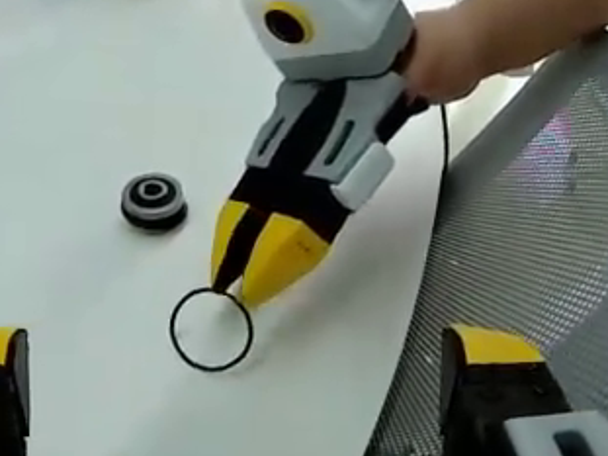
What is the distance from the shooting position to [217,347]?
21.4cm

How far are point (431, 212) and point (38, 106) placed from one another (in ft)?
1.25

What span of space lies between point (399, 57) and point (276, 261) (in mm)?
134

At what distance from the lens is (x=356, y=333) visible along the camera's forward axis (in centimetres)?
23.4

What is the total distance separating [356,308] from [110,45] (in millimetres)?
455

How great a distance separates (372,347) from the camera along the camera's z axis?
0.752 ft

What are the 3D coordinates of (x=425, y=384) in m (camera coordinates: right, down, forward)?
(0.070, 0.091, 0.220)

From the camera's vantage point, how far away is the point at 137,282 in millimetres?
232

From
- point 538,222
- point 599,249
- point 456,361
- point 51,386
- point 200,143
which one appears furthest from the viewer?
point 200,143

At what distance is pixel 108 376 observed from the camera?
187 millimetres

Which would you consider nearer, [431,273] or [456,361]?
[456,361]

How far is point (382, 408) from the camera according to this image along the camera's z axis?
0.20 metres

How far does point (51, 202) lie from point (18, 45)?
0.36m

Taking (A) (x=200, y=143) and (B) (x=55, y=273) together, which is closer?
(B) (x=55, y=273)

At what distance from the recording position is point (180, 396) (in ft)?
0.62

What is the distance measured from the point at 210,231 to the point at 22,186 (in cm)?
15.3

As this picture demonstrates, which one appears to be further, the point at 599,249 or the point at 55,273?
the point at 55,273

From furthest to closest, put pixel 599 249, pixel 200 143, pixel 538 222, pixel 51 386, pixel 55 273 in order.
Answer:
1. pixel 200 143
2. pixel 538 222
3. pixel 55 273
4. pixel 599 249
5. pixel 51 386

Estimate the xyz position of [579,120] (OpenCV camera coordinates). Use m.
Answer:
(0.204, -0.066, 0.247)

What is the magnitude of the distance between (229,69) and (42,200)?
0.27 m

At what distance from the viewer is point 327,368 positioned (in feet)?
0.71

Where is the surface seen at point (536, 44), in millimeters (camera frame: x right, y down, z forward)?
(168, -117, 236)

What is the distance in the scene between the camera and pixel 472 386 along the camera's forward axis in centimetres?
8.5
